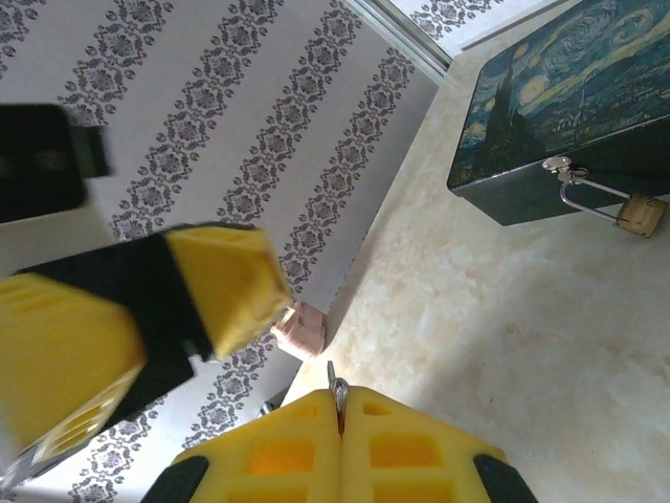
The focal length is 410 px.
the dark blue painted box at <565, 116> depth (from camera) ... 0.331 m
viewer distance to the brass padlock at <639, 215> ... 0.313 m
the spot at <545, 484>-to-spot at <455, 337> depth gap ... 0.143 m
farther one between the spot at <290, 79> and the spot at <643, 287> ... the spot at <290, 79>
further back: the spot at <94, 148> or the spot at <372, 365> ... the spot at <372, 365>
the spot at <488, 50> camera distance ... 0.666 m
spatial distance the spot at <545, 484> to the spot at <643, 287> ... 0.164 m
